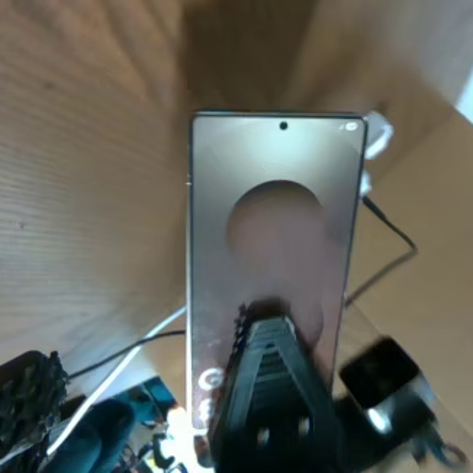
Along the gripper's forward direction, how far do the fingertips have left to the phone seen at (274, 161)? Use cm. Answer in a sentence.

The forward offset of the phone seen at (274, 161) from the gripper's fingertips along the approach axis is 11.2 cm.

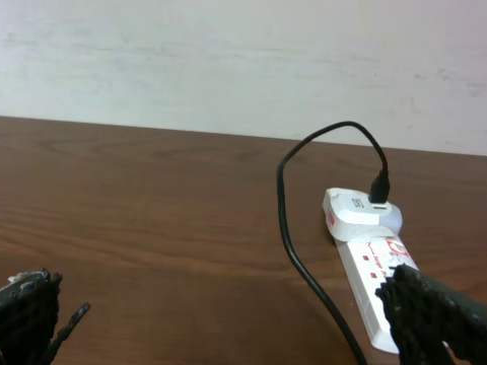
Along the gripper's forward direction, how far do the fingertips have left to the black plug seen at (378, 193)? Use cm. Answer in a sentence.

The forward offset of the black plug seen at (378, 193) from the gripper's fingertips along the approach axis is 23.0 cm.

